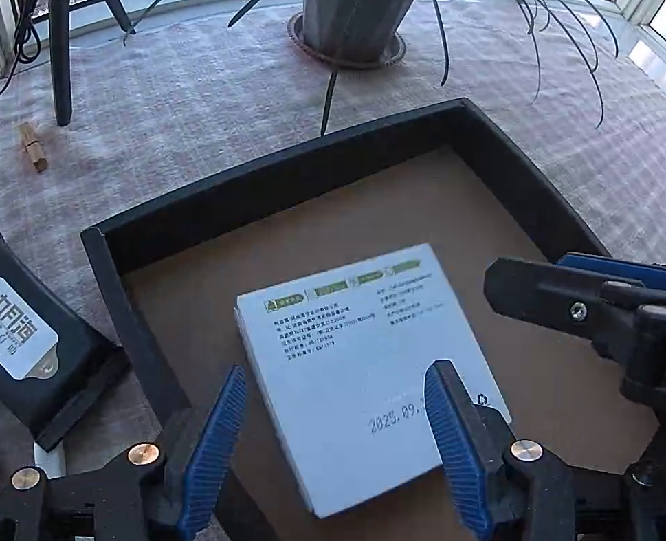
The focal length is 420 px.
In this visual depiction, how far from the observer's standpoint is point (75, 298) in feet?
0.779

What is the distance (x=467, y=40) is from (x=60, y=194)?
1.715 ft

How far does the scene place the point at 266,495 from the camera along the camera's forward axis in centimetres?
20.6

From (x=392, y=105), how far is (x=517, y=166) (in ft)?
0.456

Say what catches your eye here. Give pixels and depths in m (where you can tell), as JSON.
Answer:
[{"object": "ring-light tripod", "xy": [60, 20]}, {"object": "black pouch", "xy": [15, 344], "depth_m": 0.192}, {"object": "black tray", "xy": [276, 179], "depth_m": 0.270}]

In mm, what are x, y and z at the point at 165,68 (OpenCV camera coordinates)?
(-164, -196, 356)

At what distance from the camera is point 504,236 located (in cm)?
32.9

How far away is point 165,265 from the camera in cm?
26.0

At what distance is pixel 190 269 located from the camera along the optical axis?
263 mm

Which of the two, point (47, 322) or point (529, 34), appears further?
point (529, 34)

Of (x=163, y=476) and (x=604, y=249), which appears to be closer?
(x=163, y=476)

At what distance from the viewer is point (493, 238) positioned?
326mm

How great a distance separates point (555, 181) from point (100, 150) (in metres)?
0.426

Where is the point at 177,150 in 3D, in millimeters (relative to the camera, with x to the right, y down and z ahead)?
(-123, -94, 309)

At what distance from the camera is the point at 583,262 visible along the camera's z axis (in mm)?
157

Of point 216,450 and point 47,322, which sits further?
point 47,322

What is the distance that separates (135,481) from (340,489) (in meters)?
0.138

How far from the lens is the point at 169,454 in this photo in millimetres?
77
